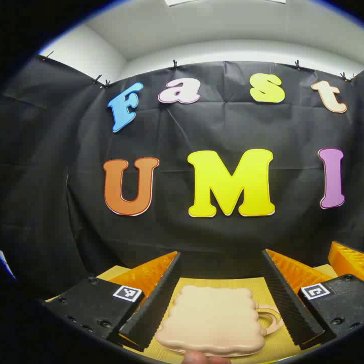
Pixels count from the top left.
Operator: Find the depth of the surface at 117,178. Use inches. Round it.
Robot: 28
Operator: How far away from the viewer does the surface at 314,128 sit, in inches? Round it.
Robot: 19
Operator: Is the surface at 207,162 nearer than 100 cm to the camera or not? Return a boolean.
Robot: True
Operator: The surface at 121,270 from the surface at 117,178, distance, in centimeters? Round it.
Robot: 49
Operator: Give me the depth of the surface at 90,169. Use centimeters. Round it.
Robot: 74
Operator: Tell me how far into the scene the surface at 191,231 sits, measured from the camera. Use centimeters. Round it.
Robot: 58
